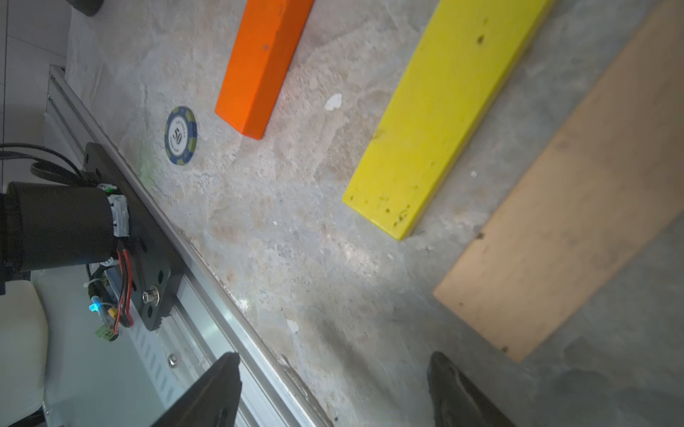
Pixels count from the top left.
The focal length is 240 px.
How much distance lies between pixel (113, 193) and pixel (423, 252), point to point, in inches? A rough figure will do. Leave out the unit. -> 11
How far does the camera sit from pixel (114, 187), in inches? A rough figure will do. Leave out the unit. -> 9
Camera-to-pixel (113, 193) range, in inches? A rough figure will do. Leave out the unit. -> 9
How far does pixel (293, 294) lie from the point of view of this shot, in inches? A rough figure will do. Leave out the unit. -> 5
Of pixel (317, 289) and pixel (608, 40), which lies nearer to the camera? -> pixel (608, 40)
